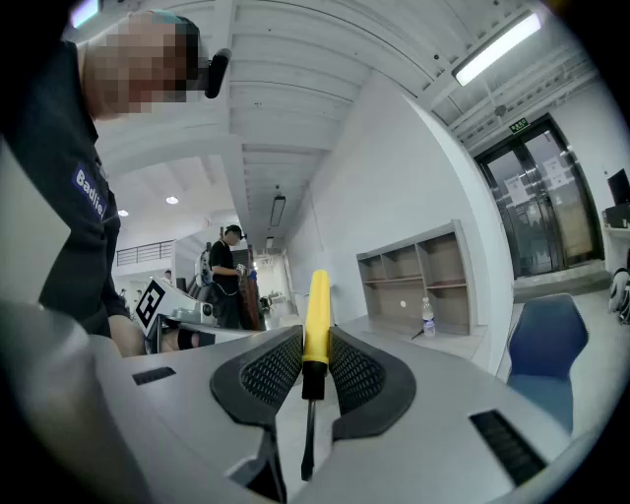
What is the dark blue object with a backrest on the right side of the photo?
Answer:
It is a chair.
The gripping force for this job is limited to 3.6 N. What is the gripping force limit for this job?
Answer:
The gripping force limit is 3.6 N.
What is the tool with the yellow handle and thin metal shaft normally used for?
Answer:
Turning screws
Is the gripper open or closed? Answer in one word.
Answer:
Closed
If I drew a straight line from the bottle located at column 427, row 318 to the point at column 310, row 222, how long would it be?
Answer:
85.9 inches
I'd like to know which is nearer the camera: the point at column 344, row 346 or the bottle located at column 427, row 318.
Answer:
The point at column 344, row 346
